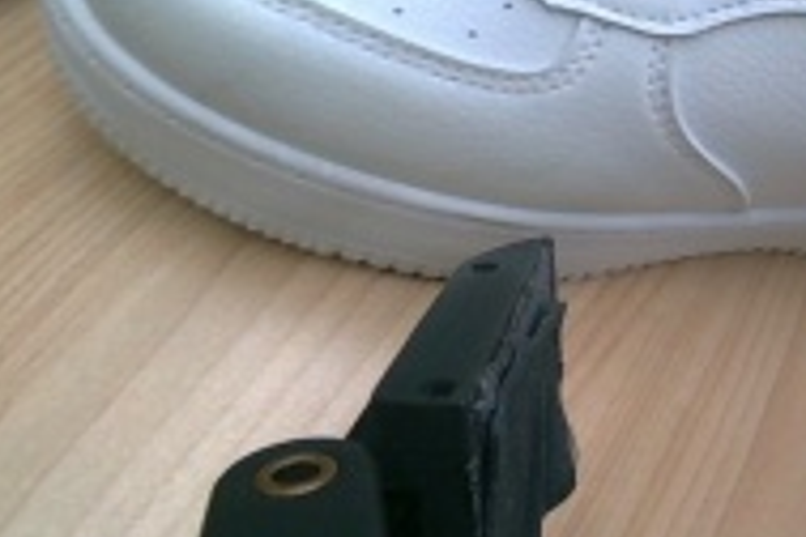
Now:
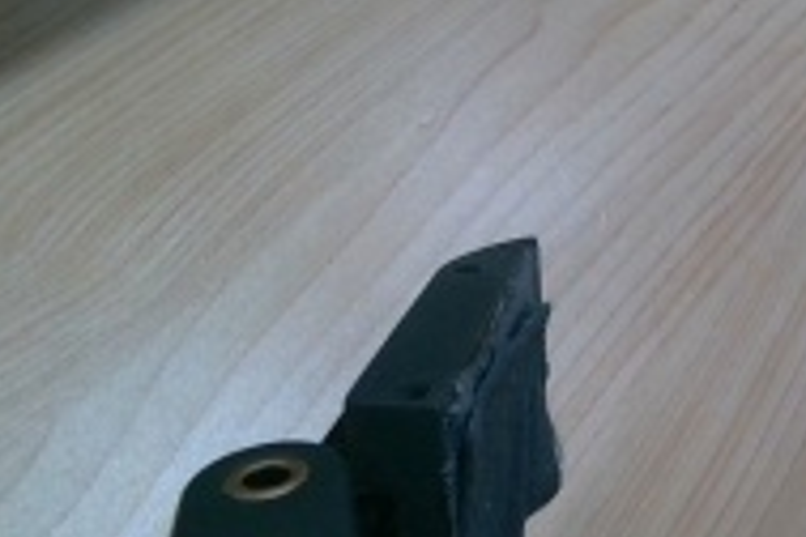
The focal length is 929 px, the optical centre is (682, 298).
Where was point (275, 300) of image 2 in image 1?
[69, 422]
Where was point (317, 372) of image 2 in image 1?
[121, 508]
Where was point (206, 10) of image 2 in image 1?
out of view
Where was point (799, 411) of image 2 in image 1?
[711, 498]
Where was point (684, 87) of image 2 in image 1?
hidden
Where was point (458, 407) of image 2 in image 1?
on the gripper
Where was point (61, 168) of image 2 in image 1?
out of view
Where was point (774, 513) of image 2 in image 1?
out of view
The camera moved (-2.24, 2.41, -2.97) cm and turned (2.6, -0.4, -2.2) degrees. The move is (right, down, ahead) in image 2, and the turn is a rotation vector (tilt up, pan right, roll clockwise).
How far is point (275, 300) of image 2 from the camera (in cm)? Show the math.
Same point in image 1: (69, 422)
Lens distortion: small
With the camera's turn undone = (69, 422) rotated by (-2.6, 0.4, 2.2) degrees = (69, 441)
Shift in x = 69 - 275 = -206 px
Pixels from centre = 69 - 682 = -613 px
Depth = (focal length × move right - pixels from centre × move ahead) / shift = (929 × (-2.24) - (-613) × (-2.97)) / (-206) = (-2080.96 - 1820.61) / (-206) = -3901.57 / (-206) = 18.9 cm
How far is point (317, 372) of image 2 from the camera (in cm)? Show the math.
Same point in image 1: (121, 508)
Lens distortion: small
With the camera's turn undone = (121, 508) rotated by (-2.6, 0.4, 2.2) degrees = (115, 530)
Shift in x = 115 - 317 = -202 px
Pixels from centre = 115 - 682 = -567 px
Depth = (focal length × move right - pixels from centre × move ahead) / shift = (929 × (-2.24) - (-567) × (-2.97)) / (-202) = (-2080.96 - 1683.99) / (-202) = -3764.95 / (-202) = 18.6 cm
